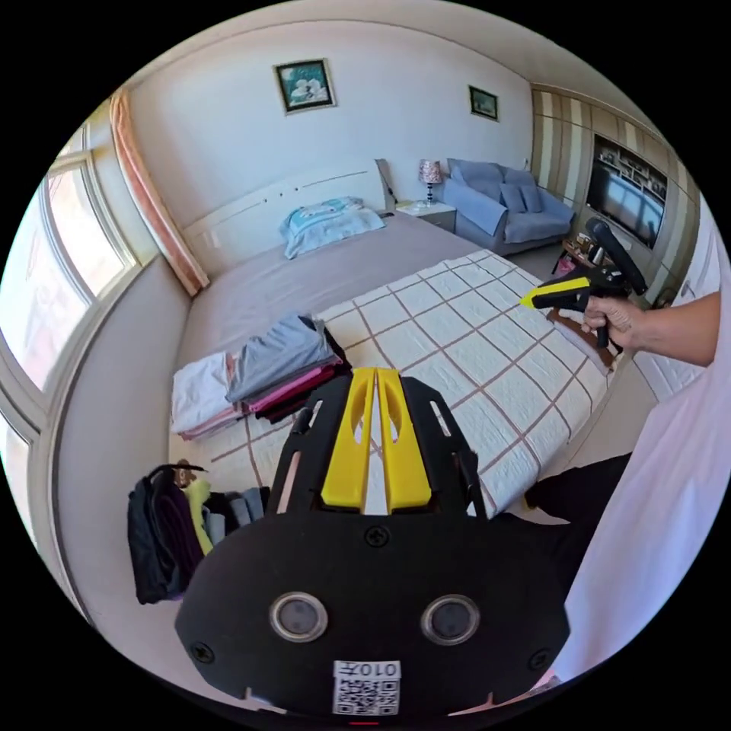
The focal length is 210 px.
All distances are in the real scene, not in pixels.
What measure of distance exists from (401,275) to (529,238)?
6.058ft

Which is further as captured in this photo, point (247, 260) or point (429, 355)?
point (247, 260)

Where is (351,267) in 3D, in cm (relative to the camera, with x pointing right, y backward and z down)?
(-8.3, -105.2, -56.3)

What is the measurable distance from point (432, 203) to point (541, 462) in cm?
235.4

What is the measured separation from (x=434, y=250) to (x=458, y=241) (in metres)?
0.222

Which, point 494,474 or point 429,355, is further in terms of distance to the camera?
point 429,355

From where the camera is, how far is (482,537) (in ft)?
0.142

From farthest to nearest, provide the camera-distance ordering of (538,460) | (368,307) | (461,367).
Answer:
(368,307)
(461,367)
(538,460)

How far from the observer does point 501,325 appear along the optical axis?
27.24 inches

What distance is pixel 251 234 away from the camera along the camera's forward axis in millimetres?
1346

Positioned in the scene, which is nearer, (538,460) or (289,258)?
(538,460)

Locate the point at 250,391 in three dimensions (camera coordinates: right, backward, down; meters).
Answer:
(-0.308, -0.513, 0.045)

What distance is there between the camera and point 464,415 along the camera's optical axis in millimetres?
540

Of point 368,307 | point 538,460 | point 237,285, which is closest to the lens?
point 538,460

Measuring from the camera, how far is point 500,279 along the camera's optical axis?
2.769 feet

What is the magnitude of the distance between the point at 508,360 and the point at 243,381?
80.9 cm

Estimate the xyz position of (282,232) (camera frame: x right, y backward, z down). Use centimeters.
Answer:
(-67.3, -141.0, -112.8)

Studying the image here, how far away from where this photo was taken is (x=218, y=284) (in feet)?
4.294

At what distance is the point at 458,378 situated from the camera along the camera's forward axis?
0.606 meters

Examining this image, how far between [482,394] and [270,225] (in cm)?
185.5

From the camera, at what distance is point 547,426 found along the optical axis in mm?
469

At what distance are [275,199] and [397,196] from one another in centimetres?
113.1

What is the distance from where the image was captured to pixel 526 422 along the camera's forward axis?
490mm
